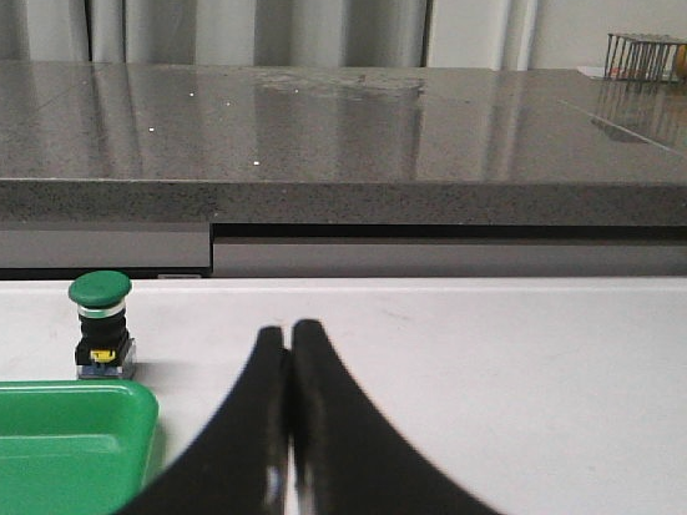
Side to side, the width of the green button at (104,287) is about 0.037 meters.
